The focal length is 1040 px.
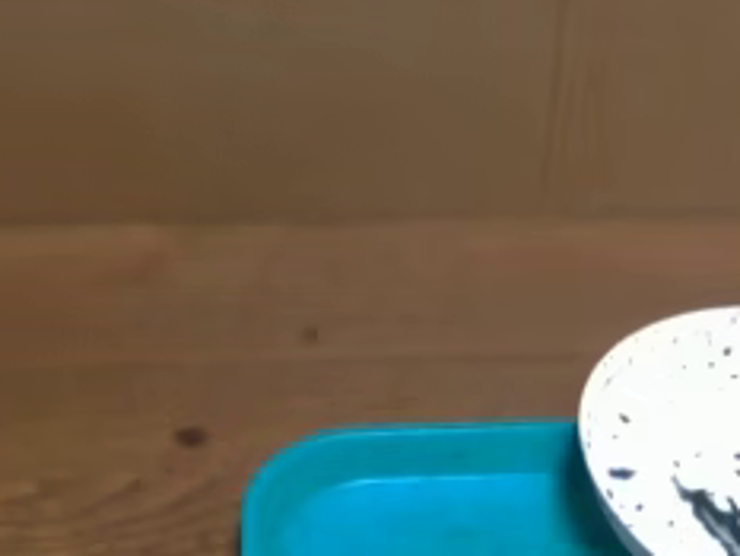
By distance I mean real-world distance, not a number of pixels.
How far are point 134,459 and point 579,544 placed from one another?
17.3cm

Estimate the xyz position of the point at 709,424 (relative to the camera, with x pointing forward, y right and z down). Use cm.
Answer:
(39.9, 13.0, 5.7)

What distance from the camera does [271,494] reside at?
0.36 meters

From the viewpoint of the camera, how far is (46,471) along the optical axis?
394 millimetres

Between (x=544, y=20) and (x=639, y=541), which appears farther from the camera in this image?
(x=544, y=20)

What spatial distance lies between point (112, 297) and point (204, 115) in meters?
0.13

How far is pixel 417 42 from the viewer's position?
0.59 metres

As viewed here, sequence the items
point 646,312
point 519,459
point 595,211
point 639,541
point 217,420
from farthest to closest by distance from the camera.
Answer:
point 595,211 → point 646,312 → point 217,420 → point 519,459 → point 639,541

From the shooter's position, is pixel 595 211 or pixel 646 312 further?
pixel 595 211

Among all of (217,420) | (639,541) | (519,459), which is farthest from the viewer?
(217,420)

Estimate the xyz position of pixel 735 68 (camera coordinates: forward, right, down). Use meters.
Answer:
(0.612, 0.209, -0.119)

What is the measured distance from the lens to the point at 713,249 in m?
0.60

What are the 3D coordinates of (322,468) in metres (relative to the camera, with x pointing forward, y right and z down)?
(0.381, -0.018, 0.071)

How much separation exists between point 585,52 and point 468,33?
0.225 feet

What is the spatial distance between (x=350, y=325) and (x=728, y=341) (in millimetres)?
175

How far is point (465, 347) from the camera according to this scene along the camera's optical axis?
49.1 cm

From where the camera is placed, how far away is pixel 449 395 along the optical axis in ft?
1.49

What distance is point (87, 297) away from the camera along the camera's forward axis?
526 mm

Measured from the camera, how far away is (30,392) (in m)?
0.44

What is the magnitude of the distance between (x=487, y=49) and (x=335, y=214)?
12.9cm

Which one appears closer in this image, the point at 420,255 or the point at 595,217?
the point at 420,255

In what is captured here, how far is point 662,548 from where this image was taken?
32.0cm

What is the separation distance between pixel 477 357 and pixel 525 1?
218 mm
